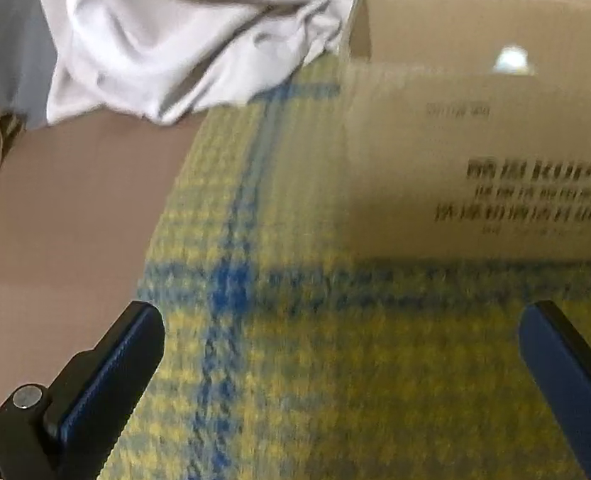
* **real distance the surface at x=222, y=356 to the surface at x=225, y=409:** 38 millimetres
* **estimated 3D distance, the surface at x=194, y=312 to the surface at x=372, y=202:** 145 millimetres
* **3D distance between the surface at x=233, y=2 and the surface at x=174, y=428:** 430 millimetres
